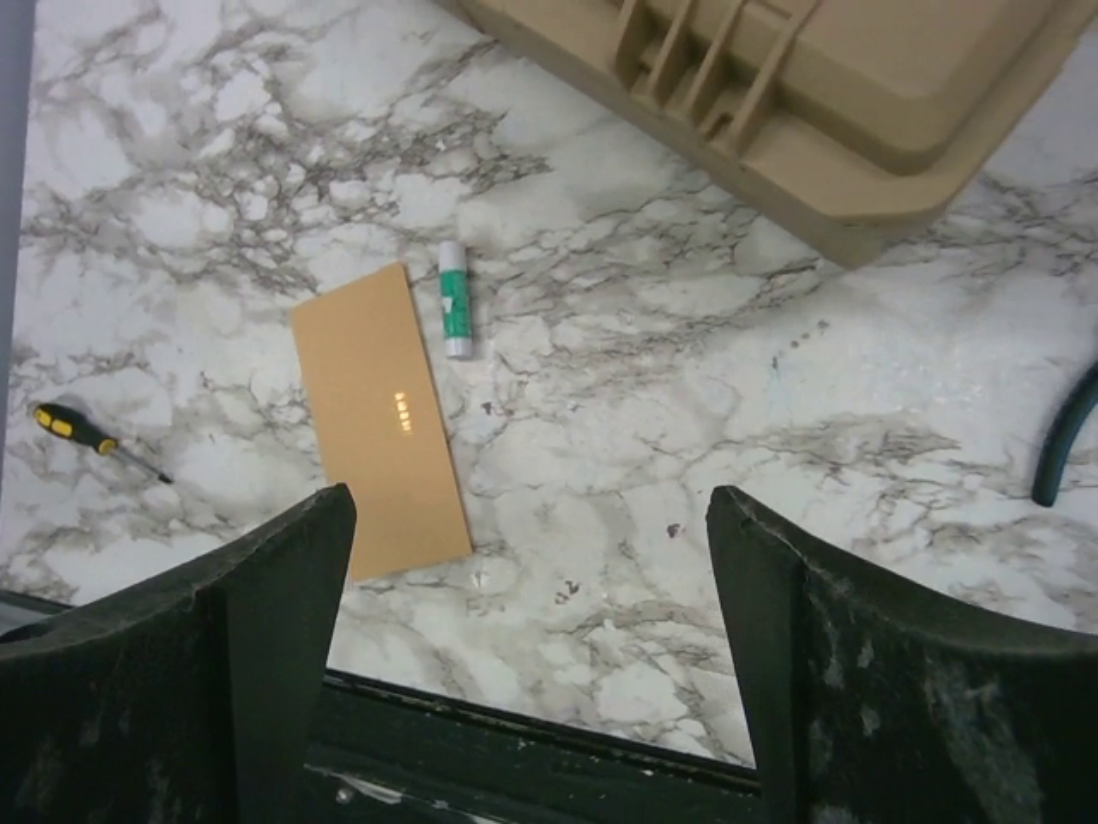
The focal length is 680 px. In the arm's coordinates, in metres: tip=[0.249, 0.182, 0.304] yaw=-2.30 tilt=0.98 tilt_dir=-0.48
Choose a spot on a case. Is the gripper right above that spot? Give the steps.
Case: at (858, 103)
Going straight down, the gripper lands at: (708, 473)
Error right in the image ≈ 0.078 m
Error up in the image ≈ 0.115 m
Image right, in the arm's axes = (cos(yaw), sin(yaw)) = (cos(-2.30), sin(-2.30)) = (-0.666, -0.746)
Image up, in the arm's axes = (-sin(yaw), cos(yaw)) = (0.746, -0.666)
Move = error right · image right + error up · image up = 0.078 · (-0.666, -0.746) + 0.115 · (0.746, -0.666) = (0.034, -0.135) m
Goal = tip + move = (0.249, 0.182) + (0.034, -0.135) = (0.283, 0.047) m
Length of the move = √(0.034² + (-0.135)²) = 0.139 m
Lined up (within 0.02 m)? 0.139 ≥ 0.02, so no
